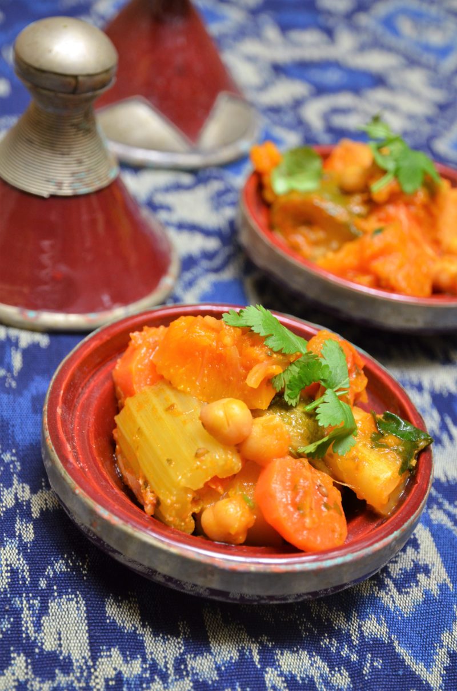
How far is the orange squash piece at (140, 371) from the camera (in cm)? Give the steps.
Edge pixels: (132, 333), (122, 407)
Real size ≈ 2.0 cm
Size in the image = √((132 − 122)² + (407 − 333)²) = 75 px
Focal length ≈ 1670 px
Depth = focal length × real size ÷ size in the image = 1670 × 2.0 ÷ 75 = 44.5 cm
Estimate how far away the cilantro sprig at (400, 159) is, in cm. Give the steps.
Edge pixels: (377, 114), (377, 192)
Real size ≈ 2.6 cm
Size in the image = 192 − 114 = 78 px
Depth = focal length × real size ÷ size in the image = 1670 × 2.6 ÷ 78 = 55.7 cm
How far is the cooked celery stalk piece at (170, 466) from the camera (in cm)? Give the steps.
Edge pixels: (126, 398), (203, 506)
Real size ≈ 3.4 cm
Size in the image = √((203 − 126)² + (506 − 398)²) = 133 px
Depth = focal length × real size ÷ size in the image = 1670 × 3.4 ÷ 133 = 42.7 cm
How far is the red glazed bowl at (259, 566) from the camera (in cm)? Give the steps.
Edge pixels: (41, 454), (433, 454)
Real size ≈ 9.9 cm
Size in the image = 433 − 41 = 392 px
Depth = focal length × real size ÷ size in the image = 1670 × 9.9 ÷ 392 = 42.2 cm
